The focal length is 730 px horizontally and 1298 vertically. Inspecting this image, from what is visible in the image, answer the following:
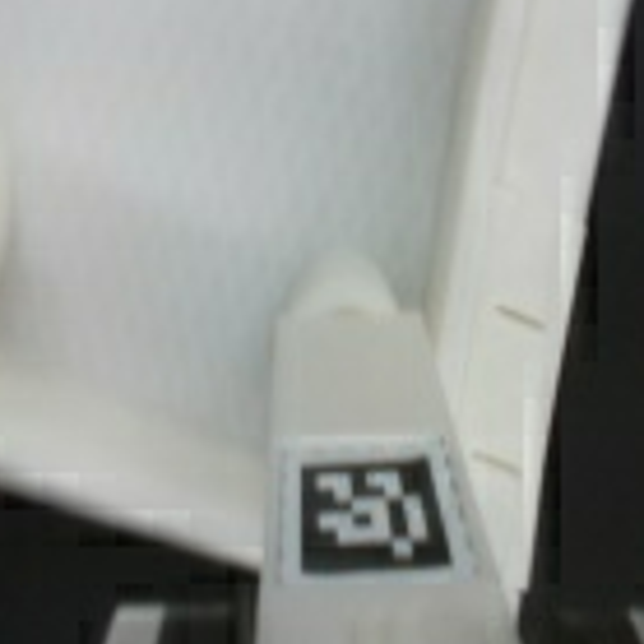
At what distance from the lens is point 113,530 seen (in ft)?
0.651

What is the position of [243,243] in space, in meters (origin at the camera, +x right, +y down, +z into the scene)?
(-0.020, -0.011, 0.188)

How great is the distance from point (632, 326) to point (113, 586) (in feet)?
0.474

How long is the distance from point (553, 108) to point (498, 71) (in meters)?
0.013

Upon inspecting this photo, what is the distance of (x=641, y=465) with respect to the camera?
198 mm

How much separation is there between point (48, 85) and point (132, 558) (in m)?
0.072

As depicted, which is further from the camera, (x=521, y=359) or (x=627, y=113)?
(x=627, y=113)

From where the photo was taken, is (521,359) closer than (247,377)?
Yes

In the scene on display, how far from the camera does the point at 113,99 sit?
18.3cm

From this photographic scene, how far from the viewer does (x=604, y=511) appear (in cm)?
19.9

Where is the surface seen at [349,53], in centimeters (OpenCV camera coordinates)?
(0.7, -3.8, 18.2)

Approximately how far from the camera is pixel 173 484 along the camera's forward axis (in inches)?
6.72

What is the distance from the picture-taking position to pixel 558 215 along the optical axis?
0.161 m

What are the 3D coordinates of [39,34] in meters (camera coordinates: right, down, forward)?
(-0.069, -0.040, 0.181)

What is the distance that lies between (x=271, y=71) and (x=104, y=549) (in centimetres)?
8.4

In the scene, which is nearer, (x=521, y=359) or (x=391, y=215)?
(x=521, y=359)

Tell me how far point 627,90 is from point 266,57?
9.3 centimetres

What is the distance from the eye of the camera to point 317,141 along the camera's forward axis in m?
0.185

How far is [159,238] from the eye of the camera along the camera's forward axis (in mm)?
187

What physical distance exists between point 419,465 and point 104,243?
0.112m

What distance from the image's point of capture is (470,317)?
165mm
